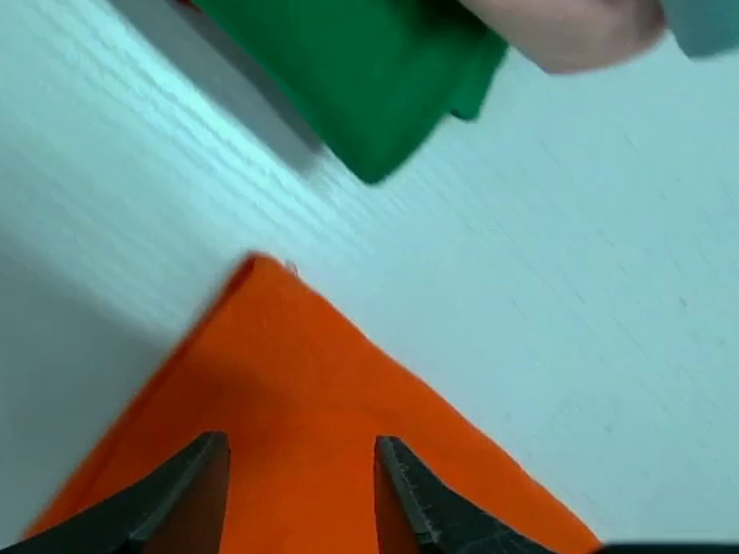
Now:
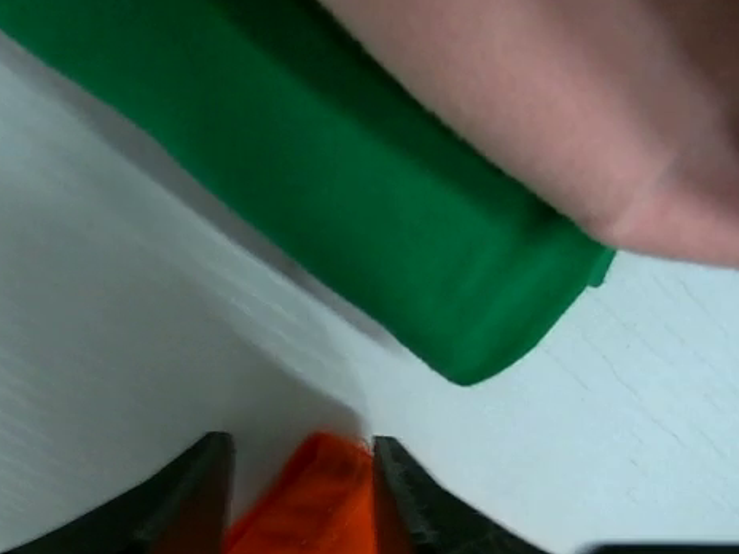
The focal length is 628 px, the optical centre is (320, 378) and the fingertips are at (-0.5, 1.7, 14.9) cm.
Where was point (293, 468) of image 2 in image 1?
[230, 284]
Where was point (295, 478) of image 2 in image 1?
[232, 294]
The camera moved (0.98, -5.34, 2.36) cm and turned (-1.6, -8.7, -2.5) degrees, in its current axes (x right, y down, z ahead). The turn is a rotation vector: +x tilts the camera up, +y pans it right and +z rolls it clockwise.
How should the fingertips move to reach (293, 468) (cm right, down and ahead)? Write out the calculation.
Same point in image 1: (230, 284)
Lens distortion: small
Corrected for the turn = (230, 284) rotated by (1.6, 8.7, 2.5) degrees = (330, 265)
Disparity in y = 265 − 468 = -203 px
Pixels from centre = 265 − 378 = -113 px
Depth = (focal length × move down − pixels from centre × move ahead) ÷ disparity = (628 × (-5.34) − (-113) × 2.36) ÷ (-203) = (-3353.52 − (-266.68)) ÷ (-203) = -3086.84 ÷ (-203) = 15.2 cm
Right of the camera = (x − centre x) × depth ÷ focal length = (293 − 320) × 15.2 ÷ 628 = -0.7 cm
Down from the camera = (y − centre y) × depth ÷ focal length = (468 − 378) × 15.2 ÷ 628 = 2.2 cm
From the fingertips = (right, down, depth) − fingertips = (-0.7, 2.2, 15.2) − (-0.5, 1.7, 14.9) = (-0.2, 0.5, 0.3) cm
Between the fingers? yes
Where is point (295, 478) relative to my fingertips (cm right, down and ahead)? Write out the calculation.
Same point in image 1: (232, 294)
Lens distortion: small
Corrected for the turn = (232, 294) rotated by (1.6, 8.7, 2.5) degrees = (332, 275)
Disparity in y = 275 − 478 = -203 px
Pixels from centre = 275 − 378 = -103 px
Depth = (focal length × move down − pixels from centre × move ahead) ÷ disparity = (628 × (-5.34) − (-103) × 2.36) ÷ (-203) = (-3353.52 − (-243.08)) ÷ (-203) = -3110.44 ÷ (-203) = 15.3 cm
Right of the camera = (x − centre x) × depth ÷ focal length = (295 − 320) × 15.3 ÷ 628 = -0.6 cm
Down from the camera = (y − centre y) × depth ÷ focal length = (478 − 378) × 15.3 ÷ 628 = 2.4 cm
From the fingertips = (right, down, depth) − fingertips = (-0.6, 2.4, 15.3) − (-0.5, 1.7, 14.9) = (-0.1, 0.7, 0.4) cm
Between the fingers? yes
